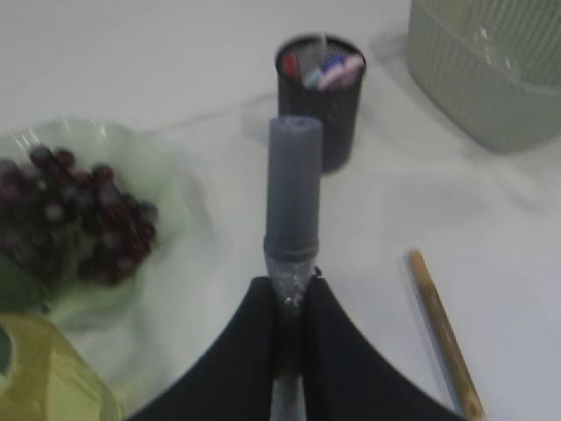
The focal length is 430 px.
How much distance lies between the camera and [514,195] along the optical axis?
434 mm

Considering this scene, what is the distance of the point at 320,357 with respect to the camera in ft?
0.26

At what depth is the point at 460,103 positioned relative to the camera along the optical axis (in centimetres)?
46.6

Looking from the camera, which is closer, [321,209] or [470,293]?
[470,293]

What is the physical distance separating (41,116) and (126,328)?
0.954ft

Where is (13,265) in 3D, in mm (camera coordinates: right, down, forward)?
(-187, 49, 305)

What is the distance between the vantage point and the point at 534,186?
0.44m

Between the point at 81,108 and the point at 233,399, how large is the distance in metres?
0.51

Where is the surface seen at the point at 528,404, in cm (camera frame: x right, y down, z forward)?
(17.7, 15.0, 31.1)

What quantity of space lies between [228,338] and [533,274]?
1.226 feet

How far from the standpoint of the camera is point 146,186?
0.39m

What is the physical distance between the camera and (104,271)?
1.150 ft

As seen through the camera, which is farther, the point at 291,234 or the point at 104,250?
the point at 104,250

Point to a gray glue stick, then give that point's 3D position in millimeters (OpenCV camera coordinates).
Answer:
(294, 188), at (3, -2, 100)

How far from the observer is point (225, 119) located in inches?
19.60

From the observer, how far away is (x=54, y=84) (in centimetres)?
53.1

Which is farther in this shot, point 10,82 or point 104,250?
point 10,82

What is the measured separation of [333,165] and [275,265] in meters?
0.34
